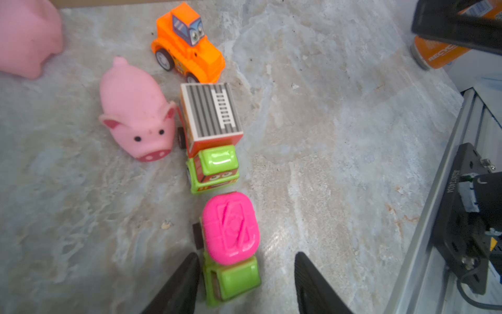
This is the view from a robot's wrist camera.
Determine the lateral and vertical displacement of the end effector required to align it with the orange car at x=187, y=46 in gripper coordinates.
left by 3.6 centimetres / up by 9.8 centimetres
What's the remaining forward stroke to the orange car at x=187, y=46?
about 6.8 centimetres
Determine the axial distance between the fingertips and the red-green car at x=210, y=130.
about 2.1 centimetres
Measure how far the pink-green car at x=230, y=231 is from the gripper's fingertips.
about 2.7 centimetres
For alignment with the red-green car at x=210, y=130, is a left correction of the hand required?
yes
